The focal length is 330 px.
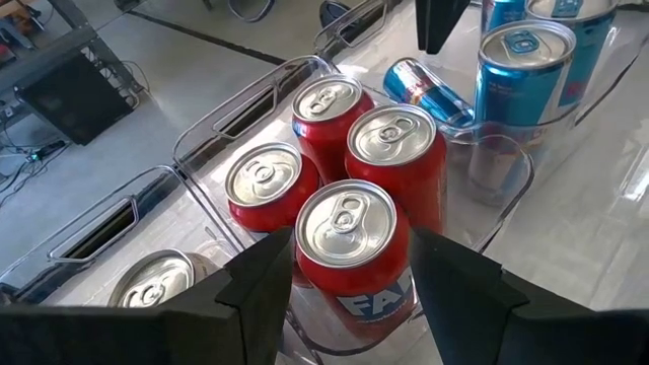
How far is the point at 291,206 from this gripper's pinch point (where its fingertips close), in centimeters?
9.7

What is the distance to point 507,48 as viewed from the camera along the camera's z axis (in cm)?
20.7

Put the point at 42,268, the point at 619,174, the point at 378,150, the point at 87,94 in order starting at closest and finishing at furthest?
the point at 378,150
the point at 619,174
the point at 42,268
the point at 87,94

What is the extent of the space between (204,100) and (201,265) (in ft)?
8.165

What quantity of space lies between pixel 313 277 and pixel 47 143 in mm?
3324

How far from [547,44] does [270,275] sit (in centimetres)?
22.0

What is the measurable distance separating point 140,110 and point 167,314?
9.994 ft

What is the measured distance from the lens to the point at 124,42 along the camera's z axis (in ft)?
12.097

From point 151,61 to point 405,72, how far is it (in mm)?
3525

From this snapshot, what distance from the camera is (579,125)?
1.047 feet

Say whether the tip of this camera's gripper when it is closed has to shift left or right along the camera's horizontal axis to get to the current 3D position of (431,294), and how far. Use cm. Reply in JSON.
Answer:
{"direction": "right", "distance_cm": 1.8}

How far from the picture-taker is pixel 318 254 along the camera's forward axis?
0.168 m

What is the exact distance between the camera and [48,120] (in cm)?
224.3

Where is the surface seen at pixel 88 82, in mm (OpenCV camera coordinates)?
(-1714, -741, 2338)

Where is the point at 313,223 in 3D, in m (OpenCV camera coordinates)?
(-0.007, 0.021, 0.181)

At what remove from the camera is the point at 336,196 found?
0.189 metres

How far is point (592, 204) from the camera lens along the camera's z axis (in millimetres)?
268

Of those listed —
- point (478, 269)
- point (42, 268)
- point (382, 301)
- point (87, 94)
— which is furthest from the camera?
point (87, 94)

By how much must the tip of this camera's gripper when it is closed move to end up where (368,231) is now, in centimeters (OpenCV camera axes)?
(1.1, 0.4, 5.8)

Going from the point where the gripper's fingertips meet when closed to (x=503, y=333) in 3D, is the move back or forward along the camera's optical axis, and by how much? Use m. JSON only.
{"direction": "back", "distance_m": 0.051}

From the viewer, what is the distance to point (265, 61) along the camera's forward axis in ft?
8.311

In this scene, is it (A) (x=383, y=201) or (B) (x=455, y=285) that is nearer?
(B) (x=455, y=285)

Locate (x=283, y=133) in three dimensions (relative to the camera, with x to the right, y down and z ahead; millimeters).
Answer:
(-58, -70, 439)

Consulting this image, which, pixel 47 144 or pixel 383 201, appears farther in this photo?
pixel 47 144

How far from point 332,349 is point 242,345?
0.727 feet

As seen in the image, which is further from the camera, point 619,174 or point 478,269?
point 619,174

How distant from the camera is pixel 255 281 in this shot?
6.8 centimetres
